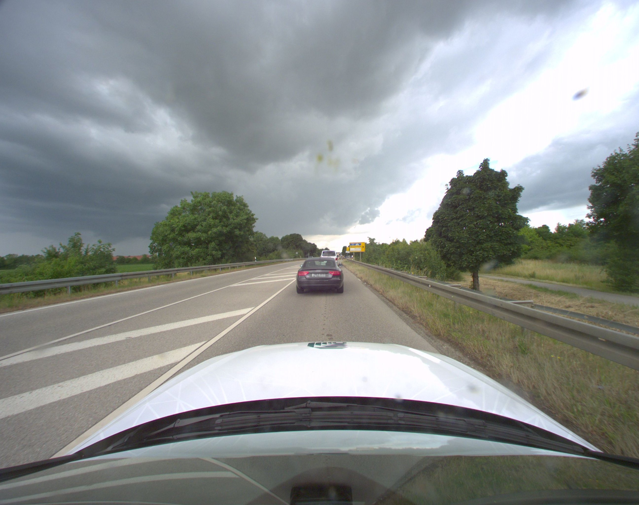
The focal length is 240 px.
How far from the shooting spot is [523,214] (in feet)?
45.5

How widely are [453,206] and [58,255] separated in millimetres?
22713

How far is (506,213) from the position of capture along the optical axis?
13.8m

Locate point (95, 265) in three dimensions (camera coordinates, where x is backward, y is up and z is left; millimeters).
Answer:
(-12082, -715, 11532)

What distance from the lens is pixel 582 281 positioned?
2156 cm

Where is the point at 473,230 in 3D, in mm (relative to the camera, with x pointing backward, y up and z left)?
(-14266, 1217, -8917)

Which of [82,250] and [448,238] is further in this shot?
[448,238]

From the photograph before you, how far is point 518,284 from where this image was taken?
2040 cm

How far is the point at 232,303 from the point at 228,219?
76.0ft

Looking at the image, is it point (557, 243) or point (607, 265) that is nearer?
point (607, 265)

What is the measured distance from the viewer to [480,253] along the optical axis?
13914 mm

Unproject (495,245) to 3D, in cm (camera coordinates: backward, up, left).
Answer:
(-1376, 33, -990)

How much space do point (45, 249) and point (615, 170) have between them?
31506 mm

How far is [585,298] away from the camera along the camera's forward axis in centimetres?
1121

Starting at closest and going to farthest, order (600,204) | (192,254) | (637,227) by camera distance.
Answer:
(637,227) → (600,204) → (192,254)

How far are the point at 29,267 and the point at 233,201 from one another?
20.7m

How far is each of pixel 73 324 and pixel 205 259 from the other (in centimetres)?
2123

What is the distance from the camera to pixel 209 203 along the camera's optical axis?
26963mm

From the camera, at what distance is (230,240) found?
93.5 ft

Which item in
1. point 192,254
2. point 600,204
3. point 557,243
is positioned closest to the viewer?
point 600,204

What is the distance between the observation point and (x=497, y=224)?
13901 mm

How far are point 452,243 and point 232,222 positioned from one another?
71.8ft

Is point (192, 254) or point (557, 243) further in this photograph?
point (557, 243)
